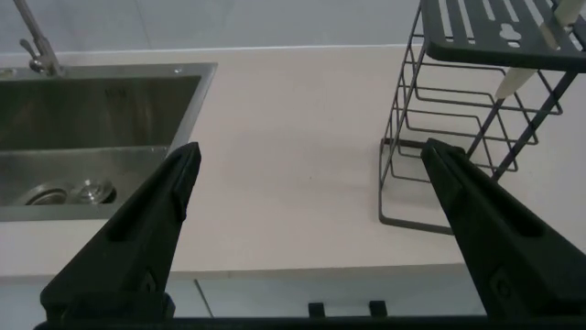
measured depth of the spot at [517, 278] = 2.9in
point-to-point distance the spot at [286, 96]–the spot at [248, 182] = 8.5in
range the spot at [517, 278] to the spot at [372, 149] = 14.1in
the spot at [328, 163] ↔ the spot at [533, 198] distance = 9.9in
